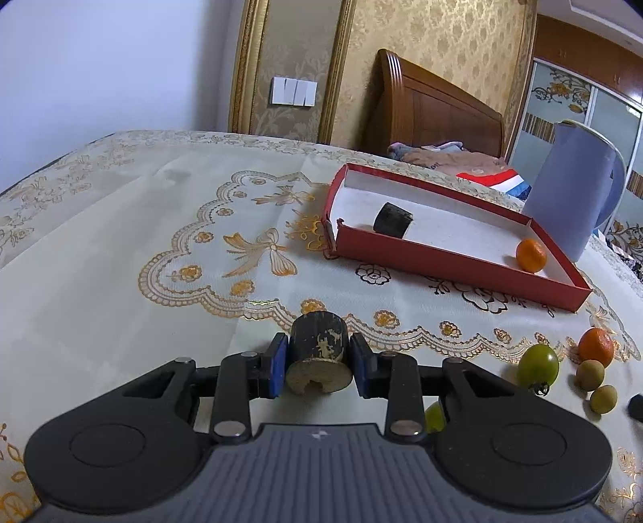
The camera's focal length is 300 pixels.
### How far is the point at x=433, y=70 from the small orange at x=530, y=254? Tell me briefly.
Estimated: 152.1 centimeters.

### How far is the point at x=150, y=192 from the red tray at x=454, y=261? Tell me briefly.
Estimated: 34.4 centimeters.

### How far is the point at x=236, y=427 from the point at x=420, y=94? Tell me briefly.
Estimated: 153.9 centimeters.

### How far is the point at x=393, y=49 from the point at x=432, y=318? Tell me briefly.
Estimated: 135.6 centimeters.

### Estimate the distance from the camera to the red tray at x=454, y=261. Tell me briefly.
Estimated at 24.9 centimeters.

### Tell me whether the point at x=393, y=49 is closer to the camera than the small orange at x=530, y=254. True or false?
False

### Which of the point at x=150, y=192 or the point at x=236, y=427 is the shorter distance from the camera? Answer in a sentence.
It's the point at x=236, y=427.

